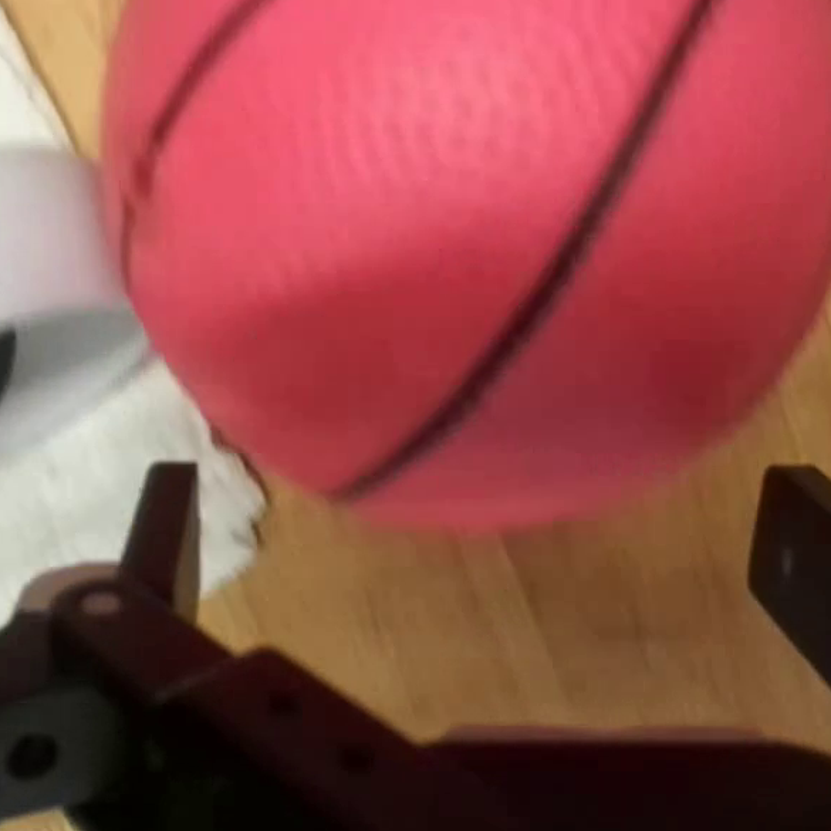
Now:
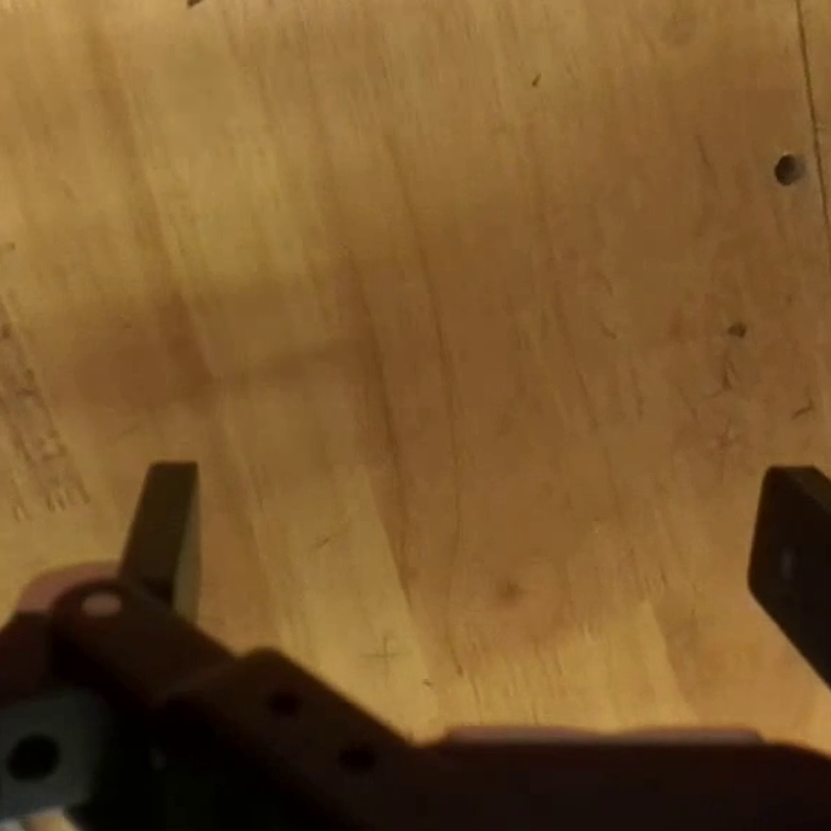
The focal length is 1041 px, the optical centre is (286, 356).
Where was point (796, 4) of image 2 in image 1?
out of view
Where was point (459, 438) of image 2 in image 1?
out of view
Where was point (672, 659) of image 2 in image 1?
out of view
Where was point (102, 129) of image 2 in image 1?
out of view
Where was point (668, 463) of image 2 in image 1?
out of view
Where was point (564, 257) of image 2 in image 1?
out of view
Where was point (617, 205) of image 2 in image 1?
out of view
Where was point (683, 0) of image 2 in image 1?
out of view
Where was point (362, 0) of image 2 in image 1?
out of view
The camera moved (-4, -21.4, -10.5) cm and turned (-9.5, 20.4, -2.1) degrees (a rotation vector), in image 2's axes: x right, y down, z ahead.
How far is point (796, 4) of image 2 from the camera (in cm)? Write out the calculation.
Match in image 1: out of view, so can't triangulate
Depth by eye ≈ 29.2 cm
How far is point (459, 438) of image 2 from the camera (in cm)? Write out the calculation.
Match in image 1: out of view, so can't triangulate
Depth by eye ≈ 31.0 cm
